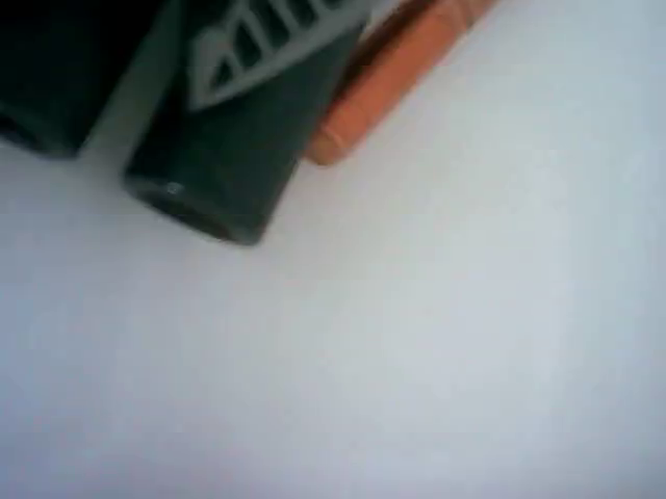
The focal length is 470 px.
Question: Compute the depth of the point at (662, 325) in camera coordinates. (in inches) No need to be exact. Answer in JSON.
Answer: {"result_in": 5}

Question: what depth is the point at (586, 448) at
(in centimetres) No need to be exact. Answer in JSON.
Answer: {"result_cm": 12}

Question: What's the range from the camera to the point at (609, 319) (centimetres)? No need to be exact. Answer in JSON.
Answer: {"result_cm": 12}

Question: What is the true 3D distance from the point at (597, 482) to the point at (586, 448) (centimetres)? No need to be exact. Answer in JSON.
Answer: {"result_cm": 1}

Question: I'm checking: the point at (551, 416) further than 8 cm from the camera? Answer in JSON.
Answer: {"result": true}

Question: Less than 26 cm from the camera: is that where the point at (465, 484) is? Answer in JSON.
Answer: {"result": true}

